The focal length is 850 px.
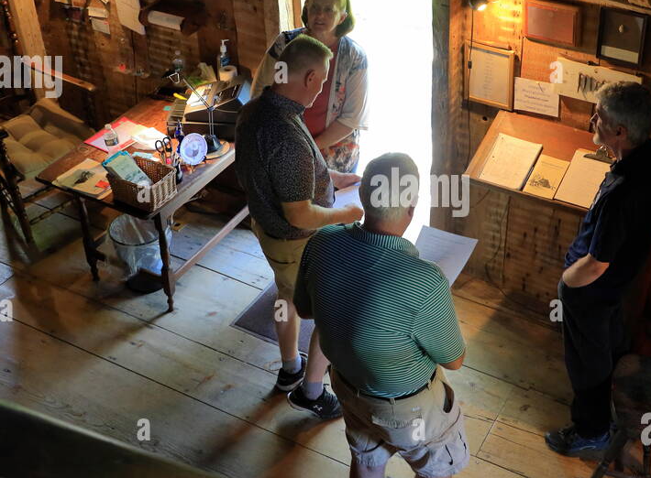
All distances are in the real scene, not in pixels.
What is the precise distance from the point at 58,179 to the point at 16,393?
120 centimetres

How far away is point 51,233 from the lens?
584 centimetres

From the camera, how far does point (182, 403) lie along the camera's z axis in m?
4.58

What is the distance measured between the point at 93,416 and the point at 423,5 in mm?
5755

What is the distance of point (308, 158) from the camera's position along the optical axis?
368 cm

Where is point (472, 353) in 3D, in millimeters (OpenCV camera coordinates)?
(833, 647, 4756)

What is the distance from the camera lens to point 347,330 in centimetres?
286

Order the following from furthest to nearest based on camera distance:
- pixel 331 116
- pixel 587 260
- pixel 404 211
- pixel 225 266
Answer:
pixel 225 266 > pixel 331 116 > pixel 587 260 > pixel 404 211

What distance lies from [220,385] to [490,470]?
1.52 meters

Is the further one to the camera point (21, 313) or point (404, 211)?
point (21, 313)

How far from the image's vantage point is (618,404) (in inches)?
143

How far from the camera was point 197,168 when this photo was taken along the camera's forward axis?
4.98m

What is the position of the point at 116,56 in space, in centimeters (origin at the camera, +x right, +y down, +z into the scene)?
(-146, -129, 621)

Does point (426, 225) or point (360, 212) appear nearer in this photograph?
point (360, 212)

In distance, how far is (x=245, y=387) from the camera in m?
4.65

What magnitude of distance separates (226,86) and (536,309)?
7.77 feet

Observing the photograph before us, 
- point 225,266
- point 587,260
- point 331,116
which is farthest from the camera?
point 225,266

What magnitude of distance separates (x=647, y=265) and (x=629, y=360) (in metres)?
0.55

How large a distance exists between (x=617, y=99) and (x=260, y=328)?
256 centimetres

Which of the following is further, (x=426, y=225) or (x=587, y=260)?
(x=426, y=225)

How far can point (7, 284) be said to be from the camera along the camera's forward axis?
17.8ft

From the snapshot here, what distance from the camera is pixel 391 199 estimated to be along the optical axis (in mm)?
2778

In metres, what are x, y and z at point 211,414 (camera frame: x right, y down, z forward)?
(-0.58, 0.91, 4.50)
